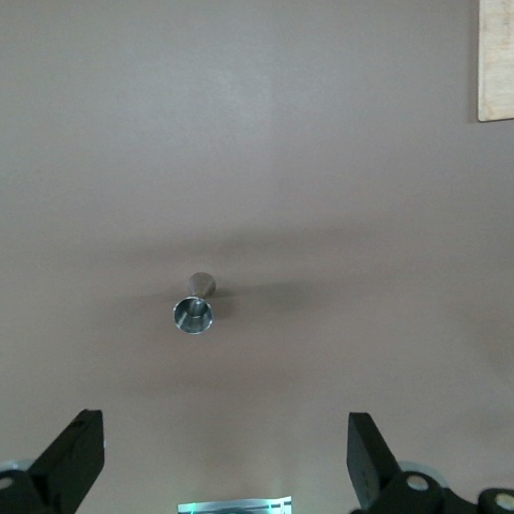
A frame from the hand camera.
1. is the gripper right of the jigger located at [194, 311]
Yes
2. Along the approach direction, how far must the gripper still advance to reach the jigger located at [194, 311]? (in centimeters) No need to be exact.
35cm
